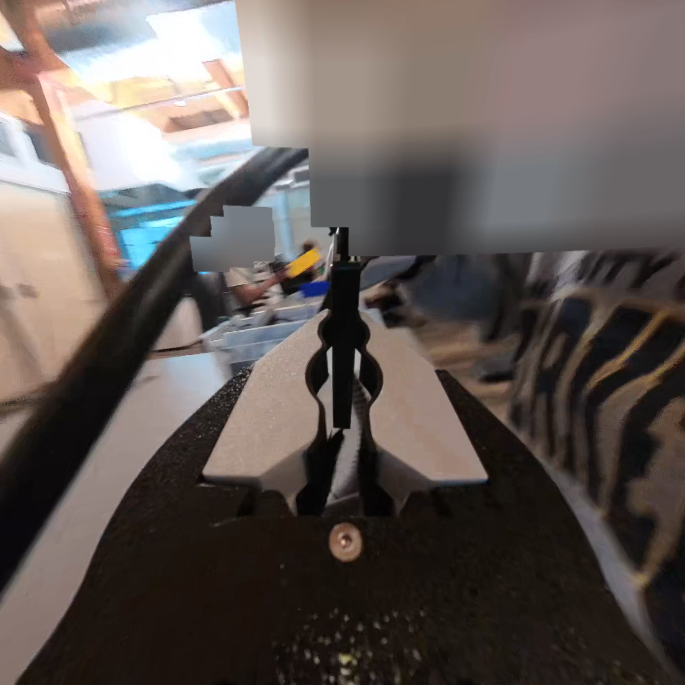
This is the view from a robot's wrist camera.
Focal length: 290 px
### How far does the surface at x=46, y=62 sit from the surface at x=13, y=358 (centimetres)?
They're about 298.9 cm apart.

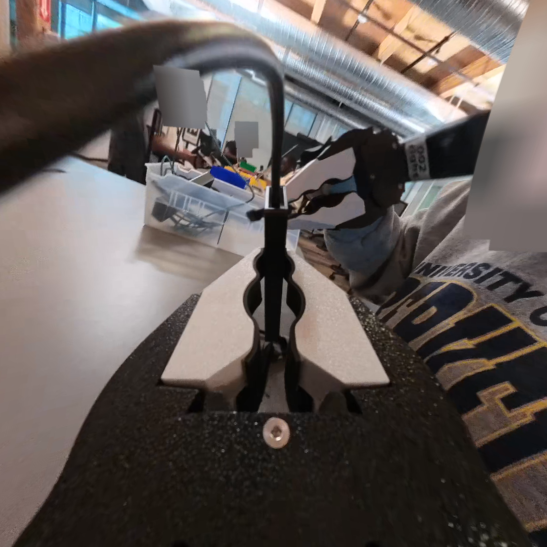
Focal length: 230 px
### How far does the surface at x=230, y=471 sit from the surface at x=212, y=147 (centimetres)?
They're about 363.2 cm apart.

